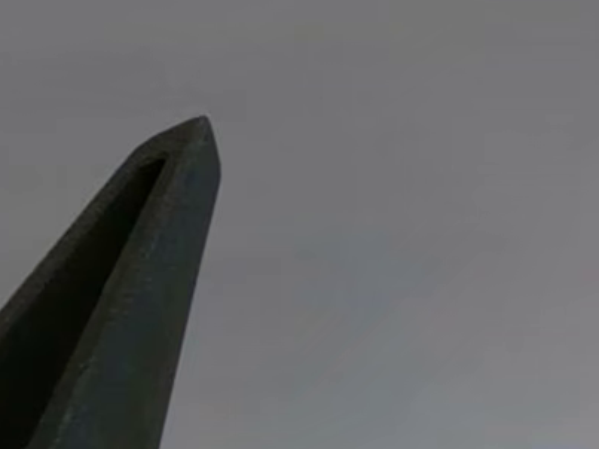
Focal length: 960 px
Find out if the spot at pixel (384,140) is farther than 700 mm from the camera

no

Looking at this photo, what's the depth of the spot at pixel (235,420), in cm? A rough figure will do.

around 35 cm

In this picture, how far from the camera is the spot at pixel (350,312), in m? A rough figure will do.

around 0.33 m

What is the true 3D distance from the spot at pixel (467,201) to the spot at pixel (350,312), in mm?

around 56 mm

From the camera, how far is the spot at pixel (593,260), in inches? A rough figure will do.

around 13 in

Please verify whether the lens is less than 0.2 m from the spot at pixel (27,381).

yes

